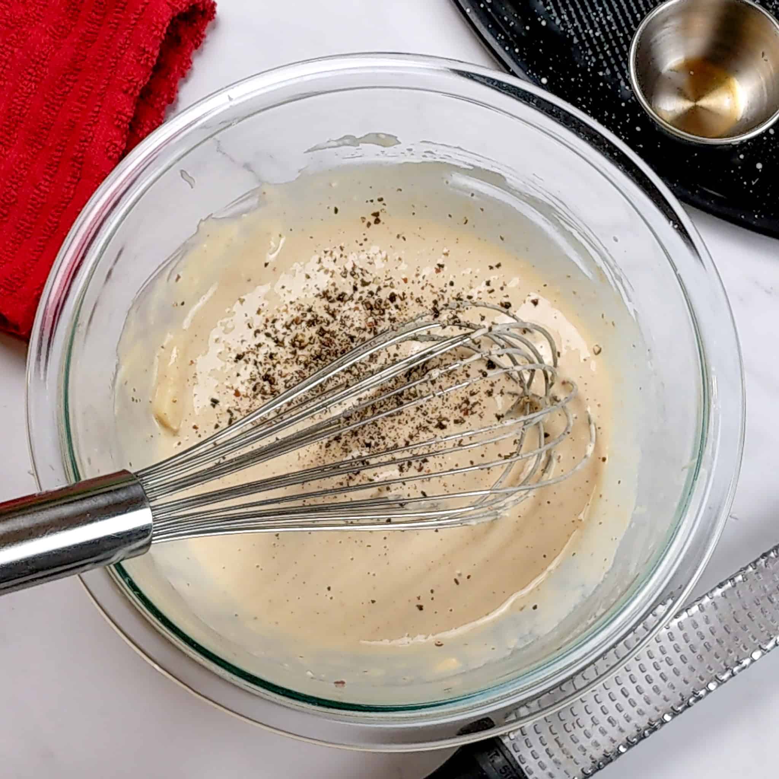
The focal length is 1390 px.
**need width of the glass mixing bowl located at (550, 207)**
approximately 23.0 centimetres

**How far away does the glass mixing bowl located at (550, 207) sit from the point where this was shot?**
approximately 48.8 centimetres

